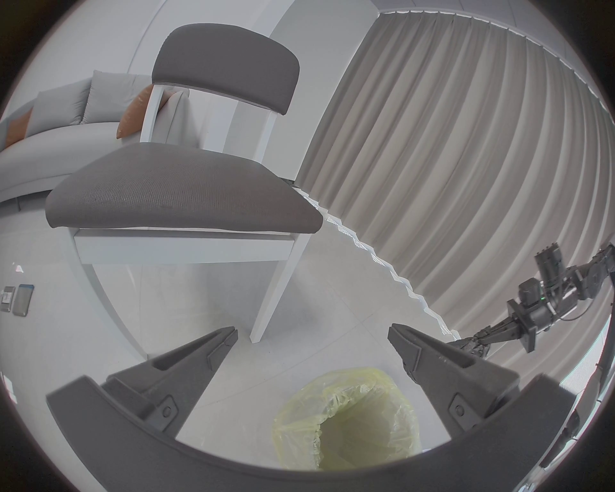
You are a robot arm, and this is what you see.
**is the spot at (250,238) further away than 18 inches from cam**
no

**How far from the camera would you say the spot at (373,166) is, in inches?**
Roughly 53.6 inches.

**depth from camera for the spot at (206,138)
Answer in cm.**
It's roughly 74.7 centimeters from the lens.

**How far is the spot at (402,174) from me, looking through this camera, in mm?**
1160 millimeters, roughly.

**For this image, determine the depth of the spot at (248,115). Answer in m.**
That's 1.295 meters.

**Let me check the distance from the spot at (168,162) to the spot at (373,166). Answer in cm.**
I'd say 153.4 centimeters.

